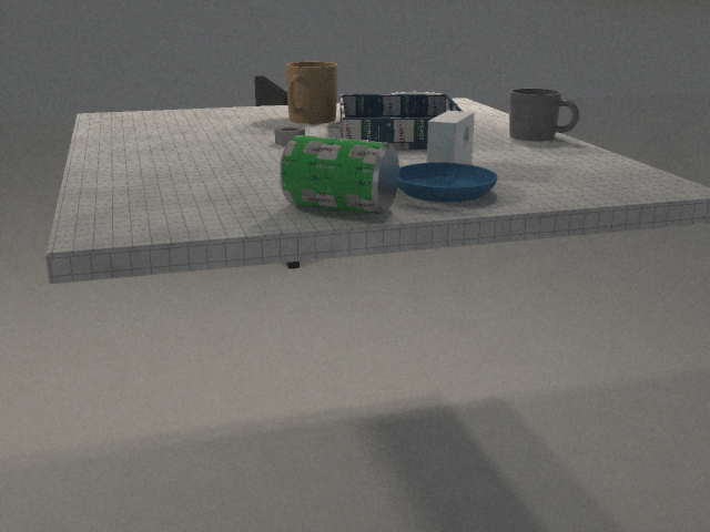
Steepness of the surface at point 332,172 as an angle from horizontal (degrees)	74
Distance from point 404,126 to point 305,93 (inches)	9.7
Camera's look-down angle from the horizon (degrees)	20
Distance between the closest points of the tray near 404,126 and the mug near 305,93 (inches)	0.3
